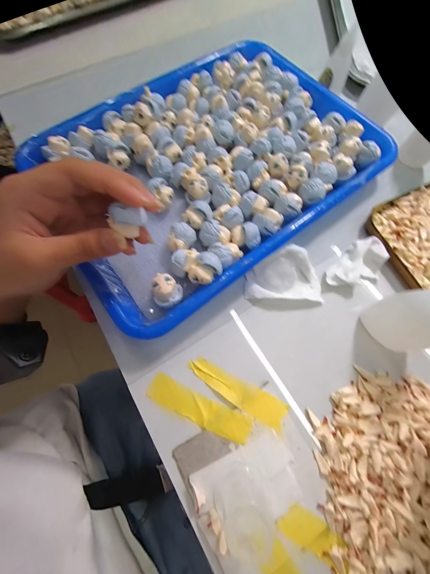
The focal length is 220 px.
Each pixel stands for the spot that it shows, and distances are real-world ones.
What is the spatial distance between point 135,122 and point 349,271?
264 millimetres

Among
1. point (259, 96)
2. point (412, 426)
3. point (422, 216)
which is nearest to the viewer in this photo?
point (412, 426)

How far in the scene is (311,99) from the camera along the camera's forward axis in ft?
0.83

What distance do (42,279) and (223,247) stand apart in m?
0.13

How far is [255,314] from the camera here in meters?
0.20

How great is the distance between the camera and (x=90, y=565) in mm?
191

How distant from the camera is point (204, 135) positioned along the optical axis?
0.723 feet

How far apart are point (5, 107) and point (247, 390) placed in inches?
21.65

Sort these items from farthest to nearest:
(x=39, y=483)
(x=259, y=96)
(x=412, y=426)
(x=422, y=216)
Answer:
1. (x=259, y=96)
2. (x=422, y=216)
3. (x=39, y=483)
4. (x=412, y=426)

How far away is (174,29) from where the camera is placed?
0.37m

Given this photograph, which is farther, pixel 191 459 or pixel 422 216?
pixel 422 216

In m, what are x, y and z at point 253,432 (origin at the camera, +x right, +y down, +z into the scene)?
(0.029, 0.110, 0.164)

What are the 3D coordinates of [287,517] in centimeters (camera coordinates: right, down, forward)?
(5.0, 15.8, 14.9)

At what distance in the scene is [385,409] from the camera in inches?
6.50

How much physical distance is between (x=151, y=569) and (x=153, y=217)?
0.37 meters

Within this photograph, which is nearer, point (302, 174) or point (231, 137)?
point (302, 174)

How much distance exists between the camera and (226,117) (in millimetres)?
237

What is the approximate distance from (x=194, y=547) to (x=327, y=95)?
0.55 m

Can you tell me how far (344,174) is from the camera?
219 millimetres

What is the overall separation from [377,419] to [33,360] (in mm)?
271

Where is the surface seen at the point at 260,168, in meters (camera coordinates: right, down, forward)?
(0.045, -0.117, 0.215)

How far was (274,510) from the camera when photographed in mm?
149

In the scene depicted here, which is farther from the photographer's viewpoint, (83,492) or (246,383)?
(83,492)
